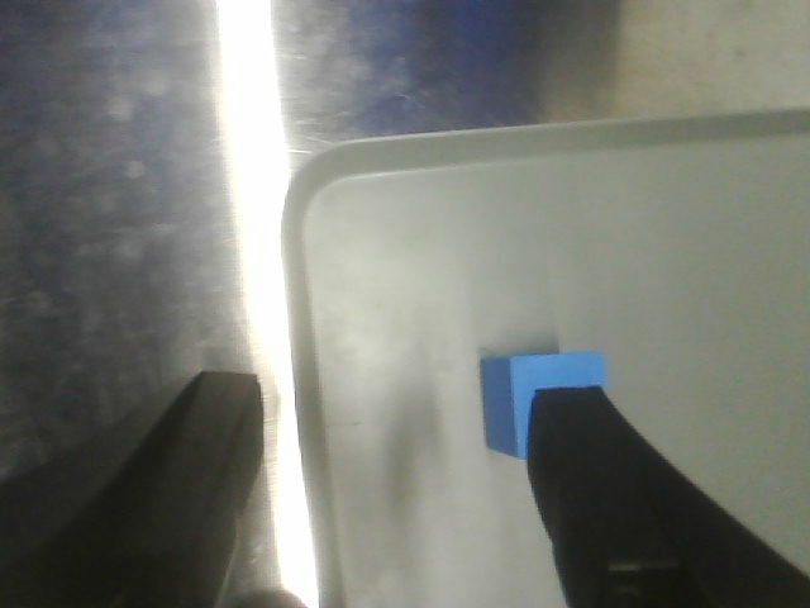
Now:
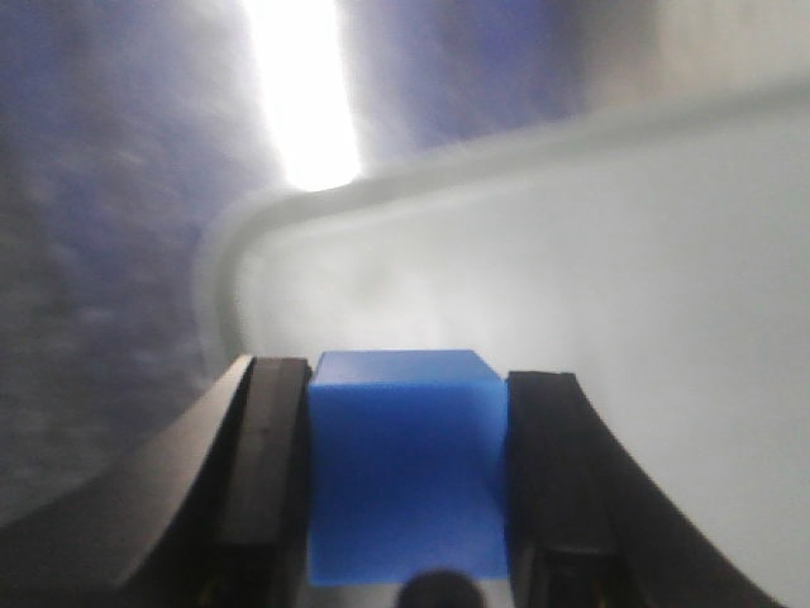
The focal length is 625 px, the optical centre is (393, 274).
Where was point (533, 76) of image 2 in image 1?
[570, 72]
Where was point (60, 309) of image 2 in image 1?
[143, 220]
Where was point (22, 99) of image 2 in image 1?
[117, 22]
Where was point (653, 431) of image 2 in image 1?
[643, 374]
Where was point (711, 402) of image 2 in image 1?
[688, 355]
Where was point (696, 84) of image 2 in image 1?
[698, 99]
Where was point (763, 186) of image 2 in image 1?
[743, 188]
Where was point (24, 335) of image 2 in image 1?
[108, 240]
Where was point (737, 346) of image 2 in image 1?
[711, 313]
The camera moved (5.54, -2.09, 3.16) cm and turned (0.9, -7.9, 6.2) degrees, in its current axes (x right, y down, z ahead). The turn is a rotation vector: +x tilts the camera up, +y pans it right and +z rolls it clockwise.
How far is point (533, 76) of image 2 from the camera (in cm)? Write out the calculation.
Match in image 1: (570, 72)
Lens distortion: small
With the camera's turn undone = (570, 72) rotated by (-0.9, 7.9, -6.2) degrees = (642, 50)
Parallax in x = 642 − 533 = 109 px
Pixels from centre = 642 − 393 = 249 px
Depth = (focal length × move right − pixels from centre × move ahead) / parallax = (625 × 5.54 − 249 × 3.16) / 109 = (3462.5 − 786.84) / 109 = 2675.66 / 109 = 24.5 cm
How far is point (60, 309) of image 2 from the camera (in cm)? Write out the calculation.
Match in image 1: (143, 220)
Lens distortion: small
With the camera's turn undone = (143, 220) rotated by (-0.9, 7.9, -6.2) degrees = (235, 254)
Parallax in x = 235 − 60 = 175 px
Pixels from centre = 235 − 393 = -158 px
Depth = (focal length × move right − pixels from centre × move ahead) / parallax = (625 × 5.54 − (-158) × 3.16) / 175 = (3462.5 − (-499.28)) / 175 = 3961.78 / 175 = 22.6 cm
